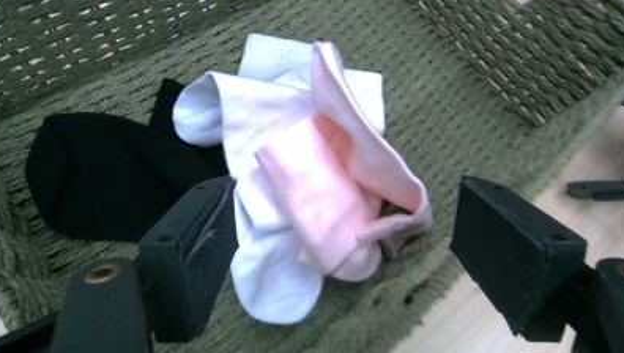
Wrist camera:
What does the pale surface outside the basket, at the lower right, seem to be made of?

It seems to be made of light-coloured wood or a wood-look material.

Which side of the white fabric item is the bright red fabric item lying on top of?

The fabric item lying on top of the white one is pale pink, not bright red.

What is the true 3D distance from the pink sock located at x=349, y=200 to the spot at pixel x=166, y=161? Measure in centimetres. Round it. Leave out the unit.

11

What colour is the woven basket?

Dark green

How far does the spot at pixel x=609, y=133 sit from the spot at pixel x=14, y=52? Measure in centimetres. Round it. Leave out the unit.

50

